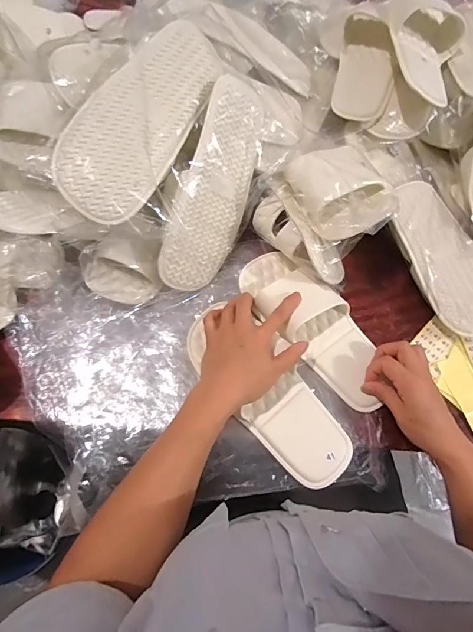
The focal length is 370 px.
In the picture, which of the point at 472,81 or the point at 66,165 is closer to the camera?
the point at 66,165

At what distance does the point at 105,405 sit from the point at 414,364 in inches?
14.94

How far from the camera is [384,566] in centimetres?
24.8

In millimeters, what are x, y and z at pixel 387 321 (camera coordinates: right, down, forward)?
(221, 7, 540)

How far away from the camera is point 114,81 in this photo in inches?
16.44

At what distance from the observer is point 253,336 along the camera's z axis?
433 millimetres

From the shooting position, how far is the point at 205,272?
51.7cm

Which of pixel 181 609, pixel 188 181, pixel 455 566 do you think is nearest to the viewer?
pixel 181 609

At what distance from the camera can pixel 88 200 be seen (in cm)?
40.5

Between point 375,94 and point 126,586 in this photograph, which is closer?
point 126,586

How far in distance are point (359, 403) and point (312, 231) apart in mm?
236

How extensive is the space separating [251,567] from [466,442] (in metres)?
0.310

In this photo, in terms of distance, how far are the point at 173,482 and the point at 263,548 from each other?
11.9cm

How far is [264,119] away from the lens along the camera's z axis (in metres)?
0.504

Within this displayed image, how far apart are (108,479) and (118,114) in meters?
0.428

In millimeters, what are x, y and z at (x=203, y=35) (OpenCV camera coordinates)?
(-42, -352, 465)

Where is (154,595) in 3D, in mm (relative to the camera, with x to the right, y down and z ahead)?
(-57, 192, 255)

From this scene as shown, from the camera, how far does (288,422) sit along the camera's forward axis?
456 mm

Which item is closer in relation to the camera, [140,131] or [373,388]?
[140,131]

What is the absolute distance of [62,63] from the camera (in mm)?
471

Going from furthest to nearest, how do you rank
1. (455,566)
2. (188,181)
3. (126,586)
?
(188,181), (126,586), (455,566)

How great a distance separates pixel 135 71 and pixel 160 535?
0.492 meters

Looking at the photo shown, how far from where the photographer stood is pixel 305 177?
48.0 centimetres
